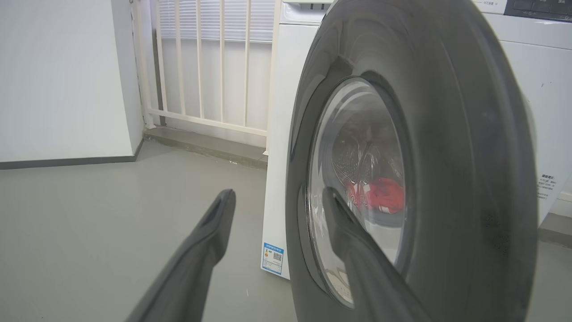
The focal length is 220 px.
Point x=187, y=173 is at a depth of 1379 millimetres.
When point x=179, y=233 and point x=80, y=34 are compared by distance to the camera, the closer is point x=179, y=233.
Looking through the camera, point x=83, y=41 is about 1116 millimetres away.
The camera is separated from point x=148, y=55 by 1600 millimetres.
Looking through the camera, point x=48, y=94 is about 1158 millimetres away.
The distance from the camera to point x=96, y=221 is 898 millimetres.
